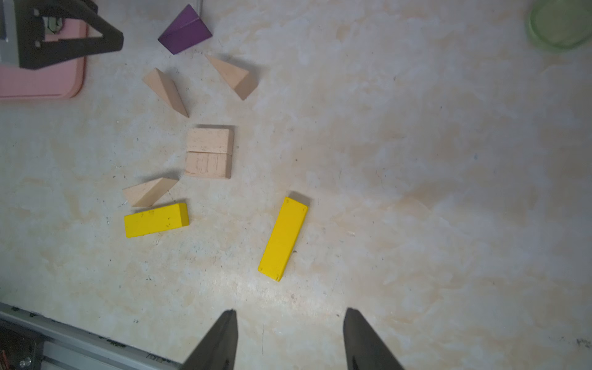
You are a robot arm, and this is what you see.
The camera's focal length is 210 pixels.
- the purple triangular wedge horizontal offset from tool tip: left: 5.5 in
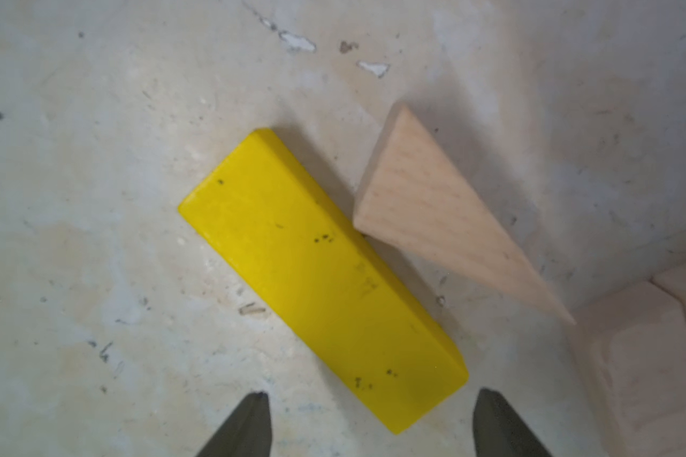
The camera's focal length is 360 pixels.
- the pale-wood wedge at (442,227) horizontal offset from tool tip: right: 0.6 in
